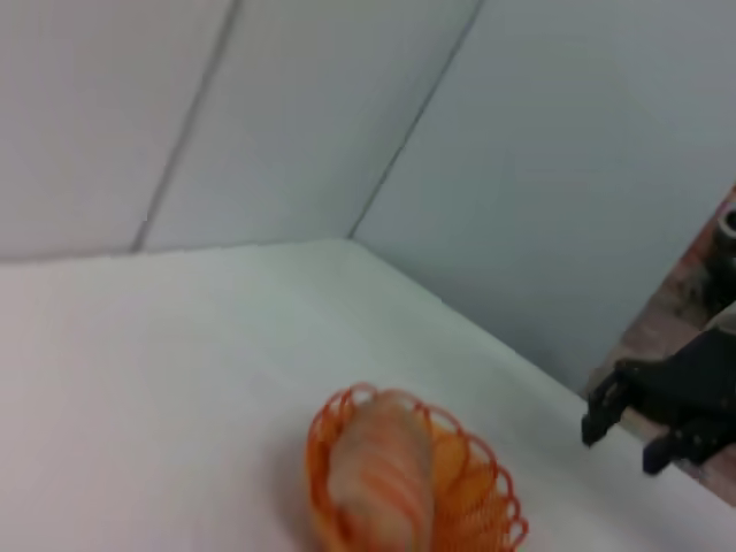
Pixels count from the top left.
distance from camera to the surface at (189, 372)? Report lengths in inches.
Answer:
17.8in
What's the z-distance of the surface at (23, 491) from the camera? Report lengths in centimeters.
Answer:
30.9cm
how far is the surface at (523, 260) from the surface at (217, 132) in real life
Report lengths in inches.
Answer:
17.5in
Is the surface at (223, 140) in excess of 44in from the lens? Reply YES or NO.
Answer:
NO
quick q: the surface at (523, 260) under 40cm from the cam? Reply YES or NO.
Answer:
NO
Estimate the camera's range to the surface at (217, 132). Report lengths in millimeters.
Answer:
558mm
